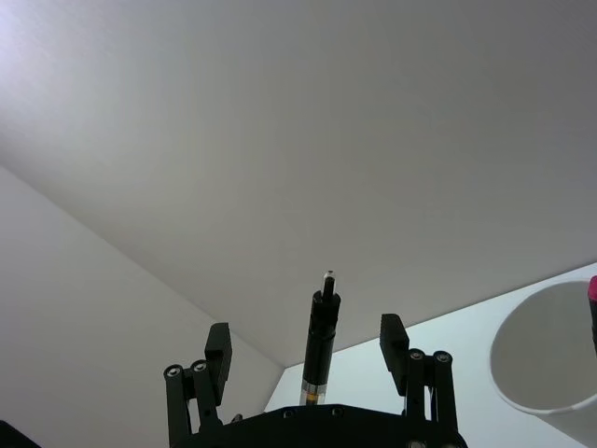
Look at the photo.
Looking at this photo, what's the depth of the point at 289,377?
Roughly 0.863 meters.
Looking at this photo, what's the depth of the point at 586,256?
Roughly 0.368 meters.
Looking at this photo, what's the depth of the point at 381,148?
Roughly 0.384 meters.
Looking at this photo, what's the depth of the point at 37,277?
Roughly 0.799 meters.
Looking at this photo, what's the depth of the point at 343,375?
Roughly 0.661 meters.
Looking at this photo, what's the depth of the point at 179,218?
Roughly 0.661 meters.
